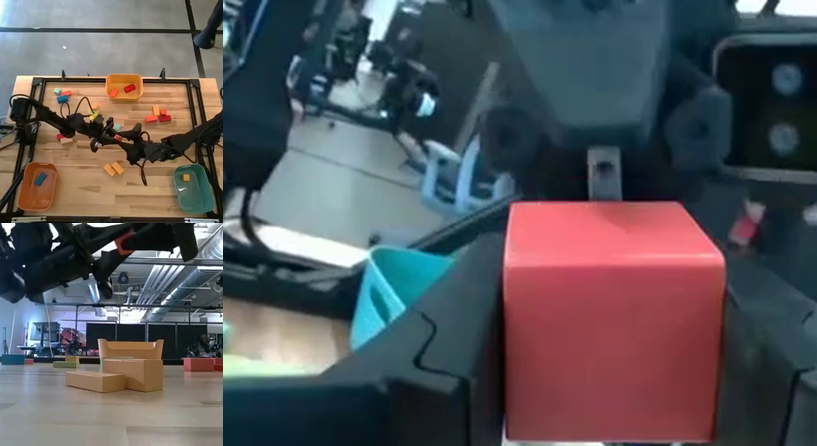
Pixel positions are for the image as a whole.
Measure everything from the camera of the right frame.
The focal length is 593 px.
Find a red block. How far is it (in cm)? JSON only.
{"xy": [614, 313], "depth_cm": 8.1}
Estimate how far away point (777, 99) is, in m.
0.178
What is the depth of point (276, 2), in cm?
43.5
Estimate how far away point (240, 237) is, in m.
0.529
